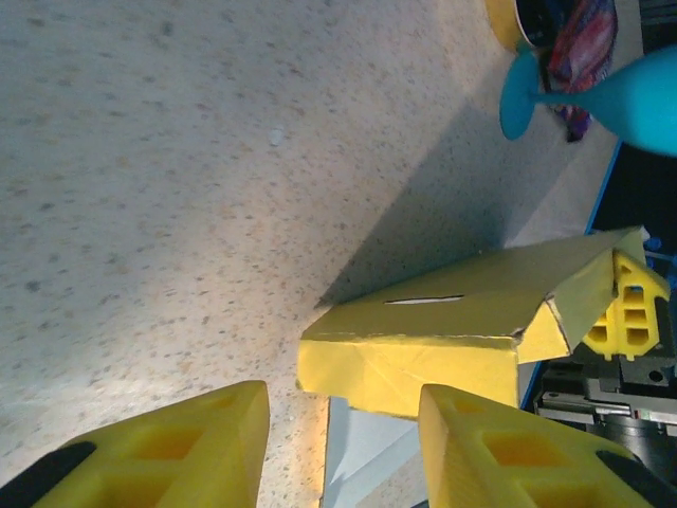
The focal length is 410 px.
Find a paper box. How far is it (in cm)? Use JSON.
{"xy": [459, 325], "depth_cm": 17.7}
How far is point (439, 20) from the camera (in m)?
0.265
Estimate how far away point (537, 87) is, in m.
0.392
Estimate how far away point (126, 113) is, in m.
0.150
